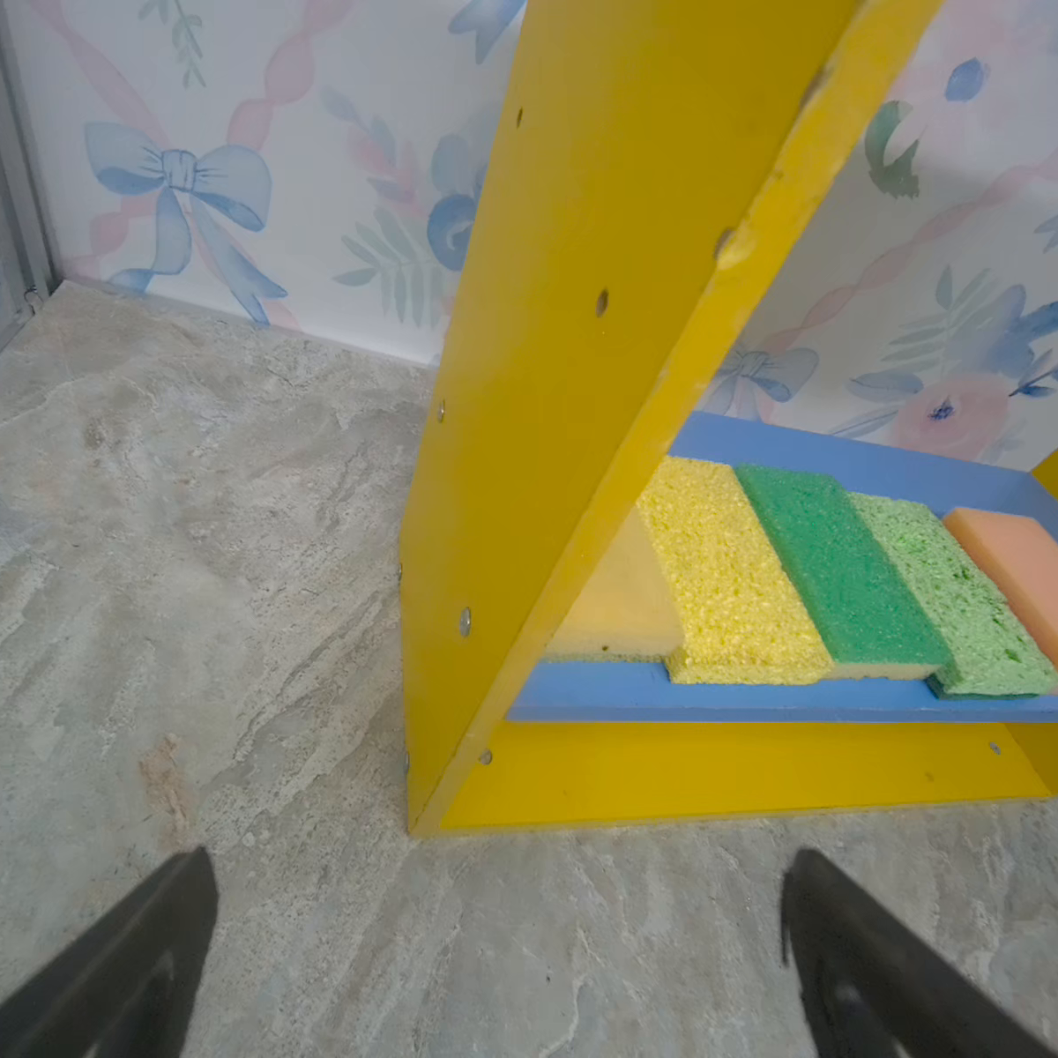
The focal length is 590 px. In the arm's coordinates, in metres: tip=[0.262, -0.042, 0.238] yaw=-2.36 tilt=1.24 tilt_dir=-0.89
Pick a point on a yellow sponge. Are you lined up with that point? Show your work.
Yellow sponge: pixel (619, 626)
Going straight down, the gripper lands at: (340, 1054)
Error right in the picture ≈ 0.071 m
Error up in the picture ≈ 0.108 m
Picture right, in the arm's axes = (cos(yaw), sin(yaw)) = (cos(-2.36), sin(-2.36)) = (-0.710, -0.704)
Picture up, in the arm's axes = (-sin(yaw), cos(yaw)) = (0.704, -0.710)
Move = error right × picture right + error up × picture up = 0.071 × (-0.710, -0.704) + 0.108 × (0.704, -0.710) = (0.026, -0.127) m
Goal = tip + move = (0.262, -0.042) + (0.026, -0.127) = (0.288, -0.169) m
Distance to move = √(0.026² + (-0.127)²) = 0.130 m
Lined up (within 0.02 m)? 0.130 ≥ 0.02, so no
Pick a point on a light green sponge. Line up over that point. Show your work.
Light green sponge: pixel (1001, 666)
Going straight down, the gripper lands at: (340, 1054)
Error right in the picture ≈ 0.275 m
Error up in the picture ≈ 0.126 m
Picture right, in the arm's axes = (cos(yaw), sin(yaw)) = (cos(-2.36), sin(-2.36)) = (-0.710, -0.704)
Picture up, in the arm's axes = (-sin(yaw), cos(yaw)) = (0.704, -0.710)
Move = error right × picture right + error up × picture up = 0.275 × (-0.710, -0.704) + 0.126 × (0.704, -0.710) = (-0.107, -0.283) m
Goal = tip + move = (0.262, -0.042) + (-0.107, -0.283) = (0.155, -0.325) m
Distance to move = √((-0.107)² + (-0.283)²) = 0.303 m
Already lined up (within 0.02 m)? 0.303 ≥ 0.02, so no
